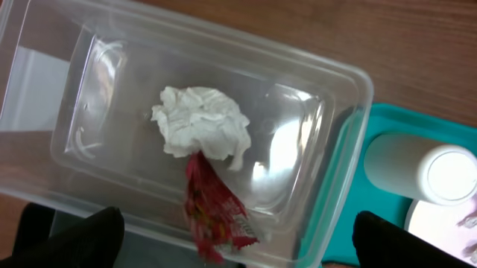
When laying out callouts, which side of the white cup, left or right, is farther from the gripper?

right

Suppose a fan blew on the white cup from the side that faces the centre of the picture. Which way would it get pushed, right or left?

right

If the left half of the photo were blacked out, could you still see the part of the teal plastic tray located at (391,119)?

yes

